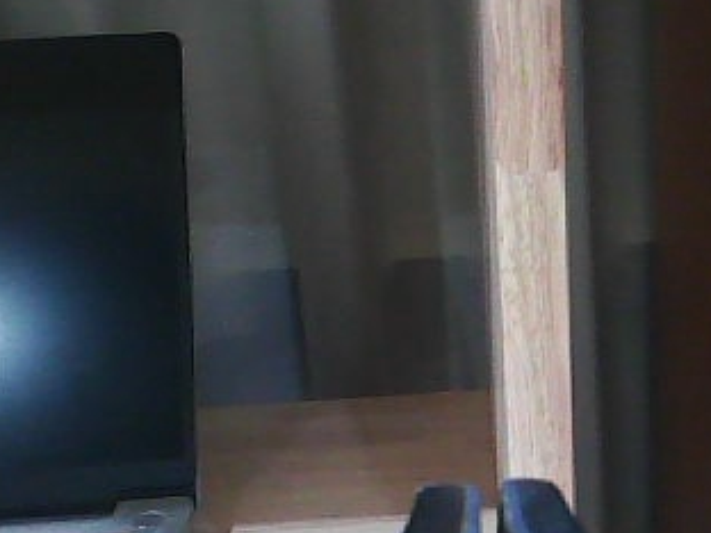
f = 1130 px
Q1. Range to the surface at x=361, y=481?
A1. 56.0 centimeters or so.

Q2. Depth estimate for the surface at x=87, y=212, please.
A2. Around 53.8 centimeters.

Q3. how far away is the surface at x=96, y=363 from the camera in this shot
A3. Around 54.8 centimeters.

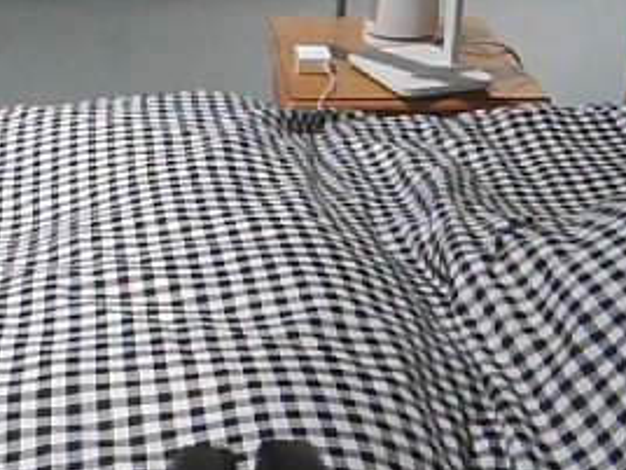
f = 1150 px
Q4. Range to the surface at x=325, y=31?
A4. 202.0 centimeters or so.

Q5. Depth estimate for the surface at x=279, y=155, please.
A5. Around 127.3 centimeters.

Q6. how far away is the surface at x=543, y=242 from the camera in this shot
A6. Around 103.2 centimeters.

